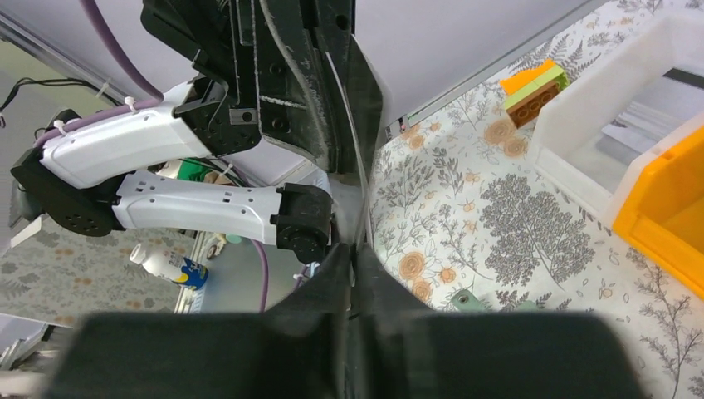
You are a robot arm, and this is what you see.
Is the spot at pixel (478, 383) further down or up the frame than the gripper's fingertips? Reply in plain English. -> The spot at pixel (478, 383) is further down in the frame.
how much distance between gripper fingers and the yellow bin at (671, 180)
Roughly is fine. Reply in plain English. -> From the end effector fingertips to the yellow bin it is 29 centimeters.
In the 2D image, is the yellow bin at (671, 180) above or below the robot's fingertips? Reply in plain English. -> The yellow bin at (671, 180) appears above the robot's fingertips in the 2D image.
